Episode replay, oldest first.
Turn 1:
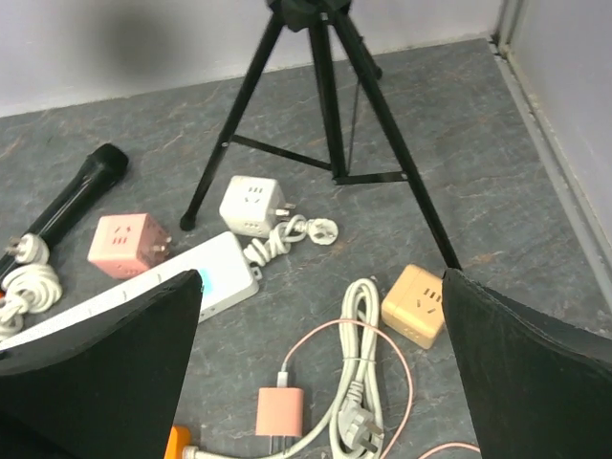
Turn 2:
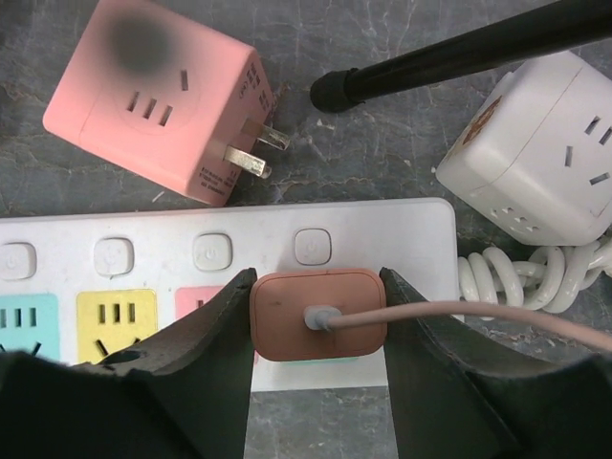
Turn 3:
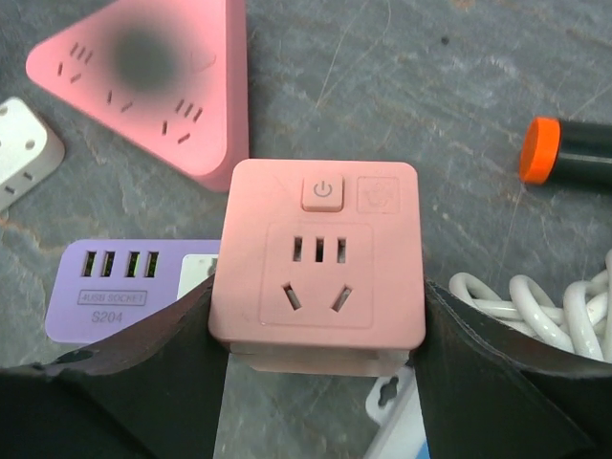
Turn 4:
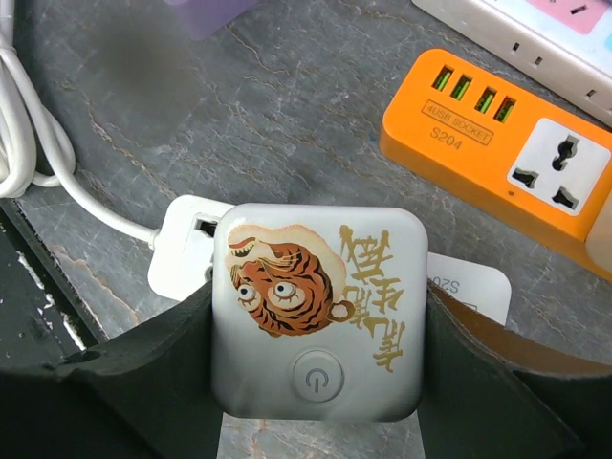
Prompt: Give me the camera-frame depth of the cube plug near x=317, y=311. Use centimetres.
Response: 10.5 centimetres

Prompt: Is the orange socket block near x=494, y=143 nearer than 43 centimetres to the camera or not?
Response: yep

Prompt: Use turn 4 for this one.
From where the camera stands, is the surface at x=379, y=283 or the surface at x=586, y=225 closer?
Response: the surface at x=379, y=283

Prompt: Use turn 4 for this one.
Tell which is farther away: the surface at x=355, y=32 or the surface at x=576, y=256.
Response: the surface at x=355, y=32

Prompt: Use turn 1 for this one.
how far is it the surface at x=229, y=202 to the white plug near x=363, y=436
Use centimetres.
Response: 28.1 centimetres

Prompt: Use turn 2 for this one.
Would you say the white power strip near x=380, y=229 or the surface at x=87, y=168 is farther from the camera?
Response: the surface at x=87, y=168

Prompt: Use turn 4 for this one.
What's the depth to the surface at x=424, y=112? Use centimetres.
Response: 18.5 centimetres

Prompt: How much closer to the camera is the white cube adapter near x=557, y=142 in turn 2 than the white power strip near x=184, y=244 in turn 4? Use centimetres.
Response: 5.0 centimetres

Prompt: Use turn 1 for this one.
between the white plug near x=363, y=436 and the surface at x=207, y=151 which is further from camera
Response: the surface at x=207, y=151

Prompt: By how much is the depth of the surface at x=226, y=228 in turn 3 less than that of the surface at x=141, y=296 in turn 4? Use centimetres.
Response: 10.0 centimetres

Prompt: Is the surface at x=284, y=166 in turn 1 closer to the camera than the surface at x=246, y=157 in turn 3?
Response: nope

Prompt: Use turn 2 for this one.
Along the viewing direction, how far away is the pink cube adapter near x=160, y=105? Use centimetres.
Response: 14.7 centimetres

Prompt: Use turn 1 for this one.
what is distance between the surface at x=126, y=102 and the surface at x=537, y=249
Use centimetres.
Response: 64.2 centimetres

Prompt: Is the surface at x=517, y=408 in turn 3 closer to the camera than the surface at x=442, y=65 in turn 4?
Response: yep

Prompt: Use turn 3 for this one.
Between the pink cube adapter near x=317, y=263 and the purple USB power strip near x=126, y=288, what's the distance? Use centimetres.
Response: 11.1 centimetres

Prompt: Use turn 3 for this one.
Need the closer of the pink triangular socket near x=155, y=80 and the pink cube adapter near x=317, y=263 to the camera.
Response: the pink cube adapter

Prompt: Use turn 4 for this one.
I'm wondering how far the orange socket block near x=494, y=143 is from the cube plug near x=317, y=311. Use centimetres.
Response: 12.4 centimetres

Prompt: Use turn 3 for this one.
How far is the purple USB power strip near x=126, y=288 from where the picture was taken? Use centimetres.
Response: 18.7 centimetres

